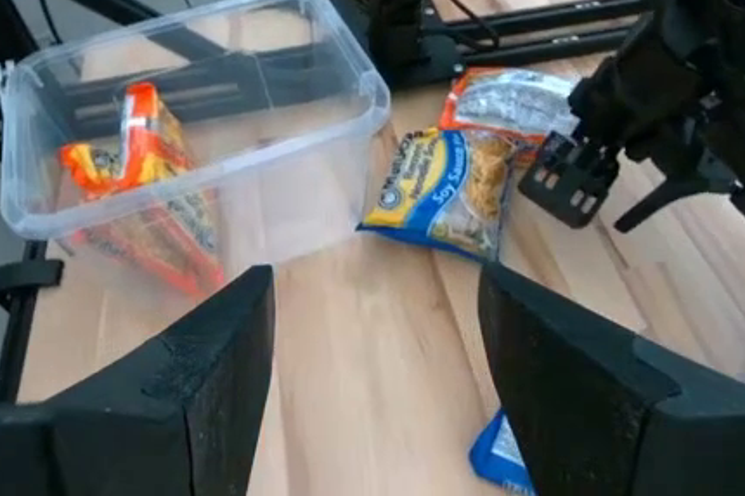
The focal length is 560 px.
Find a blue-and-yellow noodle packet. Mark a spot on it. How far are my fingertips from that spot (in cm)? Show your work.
Where the fingertips would meet: at (383, 284), depth ≈ 10.9 cm
Blue-and-yellow noodle packet: at (444, 191), depth ≈ 44.4 cm
Ahead = object depth - fingertip depth = 44.4 - 10.9 = 33.5 cm
Right of the fingertips ≈ 8.0 cm
Down from the fingertips ≈ -1.6 cm
Straight-line distance = √(ahead² + right² + down²) = √(33.5² + 8.0² + (-1.6)²) = 34.5 cm
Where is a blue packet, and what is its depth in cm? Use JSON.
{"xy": [494, 453], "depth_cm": 35.3}
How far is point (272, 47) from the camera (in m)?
0.539
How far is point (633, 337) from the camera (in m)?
0.075
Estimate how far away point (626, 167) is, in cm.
50.7
